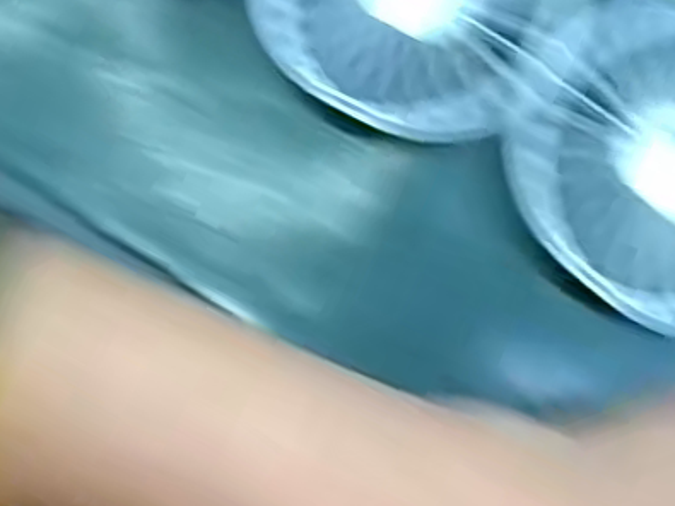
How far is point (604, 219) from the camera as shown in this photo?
11.11 inches

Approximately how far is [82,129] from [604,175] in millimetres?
152

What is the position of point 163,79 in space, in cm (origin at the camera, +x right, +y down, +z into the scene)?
(-5.3, -5.3, 29.6)

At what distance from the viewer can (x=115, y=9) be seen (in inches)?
11.81

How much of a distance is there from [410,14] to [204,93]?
0.07m

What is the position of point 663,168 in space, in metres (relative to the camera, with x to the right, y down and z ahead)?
(0.092, -0.024, 0.285)

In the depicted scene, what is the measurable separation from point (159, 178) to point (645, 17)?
15.0cm

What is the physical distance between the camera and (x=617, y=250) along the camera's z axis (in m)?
0.28

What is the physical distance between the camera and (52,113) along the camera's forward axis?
0.29 meters

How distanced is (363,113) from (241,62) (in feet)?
0.14

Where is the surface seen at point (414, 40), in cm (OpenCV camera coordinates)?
(2.3, -6.3, 28.9)

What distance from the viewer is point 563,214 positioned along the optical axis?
0.28 metres

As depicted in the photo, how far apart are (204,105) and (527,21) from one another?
9.8cm

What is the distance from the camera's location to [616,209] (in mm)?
283

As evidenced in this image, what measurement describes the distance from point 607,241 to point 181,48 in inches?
5.43

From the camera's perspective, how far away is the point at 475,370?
289 mm

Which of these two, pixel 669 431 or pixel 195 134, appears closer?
pixel 669 431

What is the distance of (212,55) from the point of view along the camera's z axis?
29.9cm

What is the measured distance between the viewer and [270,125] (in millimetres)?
296

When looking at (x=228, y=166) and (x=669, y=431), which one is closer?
(x=669, y=431)
